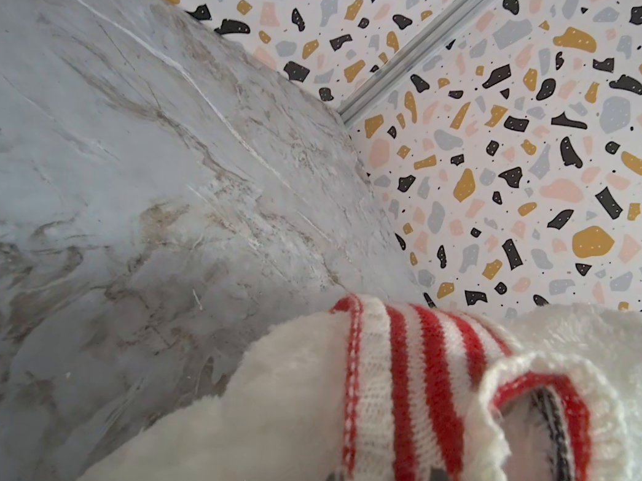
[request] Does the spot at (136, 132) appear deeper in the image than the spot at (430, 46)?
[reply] No.
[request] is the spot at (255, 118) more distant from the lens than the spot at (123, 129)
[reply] Yes.
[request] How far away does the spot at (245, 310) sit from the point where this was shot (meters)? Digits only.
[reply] 0.393
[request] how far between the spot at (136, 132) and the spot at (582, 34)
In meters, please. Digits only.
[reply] 0.756
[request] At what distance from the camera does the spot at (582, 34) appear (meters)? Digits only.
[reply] 0.708
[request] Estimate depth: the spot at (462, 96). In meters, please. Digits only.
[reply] 0.818
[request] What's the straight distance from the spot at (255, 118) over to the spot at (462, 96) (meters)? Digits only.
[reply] 0.450
